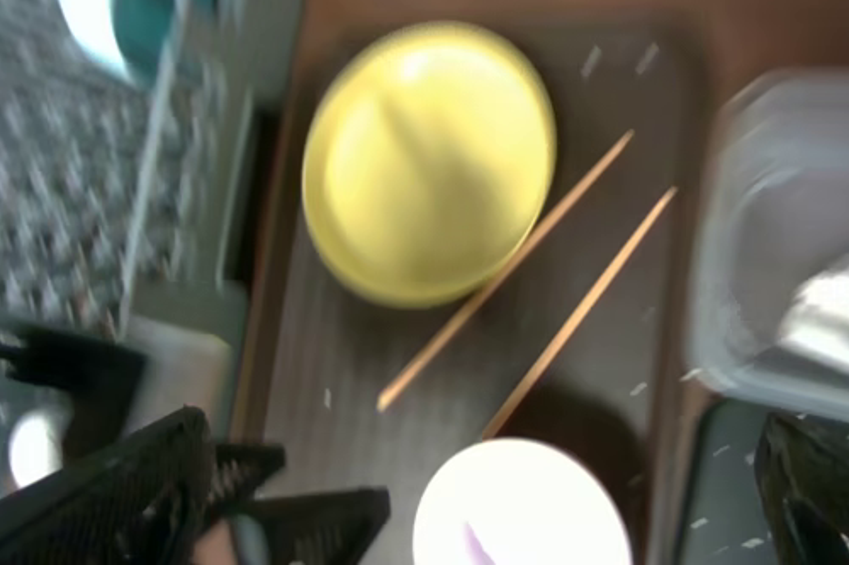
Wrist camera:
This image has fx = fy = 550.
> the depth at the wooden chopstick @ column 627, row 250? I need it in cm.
About 33.7 centimeters
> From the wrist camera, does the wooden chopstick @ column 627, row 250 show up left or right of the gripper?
Right
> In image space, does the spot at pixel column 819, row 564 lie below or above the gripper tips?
Below
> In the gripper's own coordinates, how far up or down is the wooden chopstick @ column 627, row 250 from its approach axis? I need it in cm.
Down by 6.5 centimeters
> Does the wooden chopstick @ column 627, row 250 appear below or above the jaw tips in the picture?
Above
